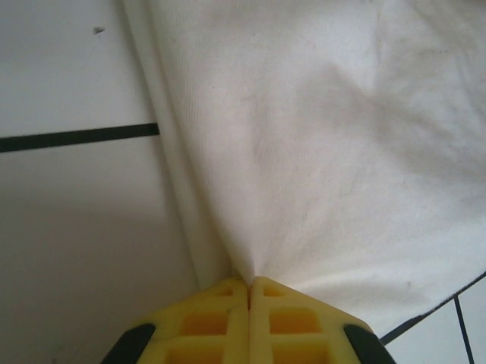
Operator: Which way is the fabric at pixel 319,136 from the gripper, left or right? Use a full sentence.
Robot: To reach the fabric at pixel 319,136, the hand has to go right.
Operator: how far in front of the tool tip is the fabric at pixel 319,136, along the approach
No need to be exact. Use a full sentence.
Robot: The along-axis distance from the fingertips to the fabric at pixel 319,136 works out to 5 cm.
